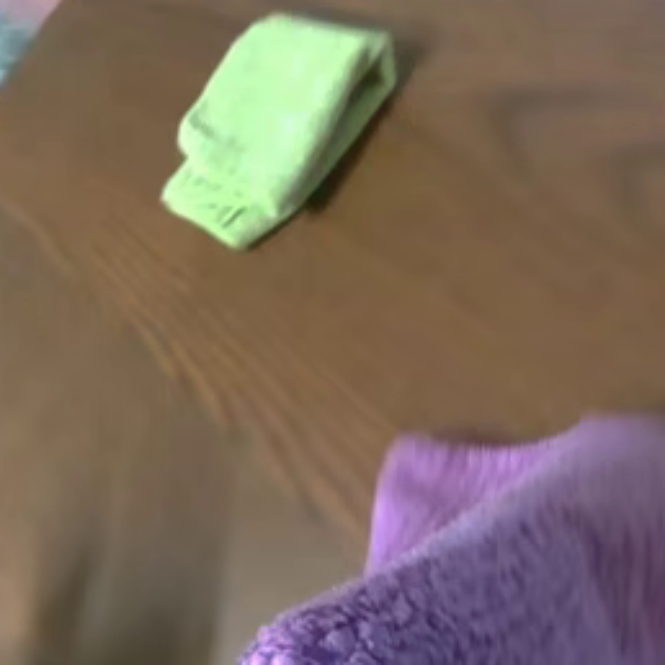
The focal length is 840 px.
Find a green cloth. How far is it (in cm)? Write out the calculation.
Pixel: (305, 81)
Edge pixels: (204, 229), (339, 27)
Size in the image = √((339 − 204)² + (229 − 27)²) = 243 px
Actual size ≈ 15.3 cm
Depth = focal length × actual size ÷ size in the image = 840 × 15.3 ÷ 243 = 52.9 cm
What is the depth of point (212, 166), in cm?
55.5
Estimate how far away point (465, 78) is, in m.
0.511
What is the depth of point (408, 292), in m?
0.482
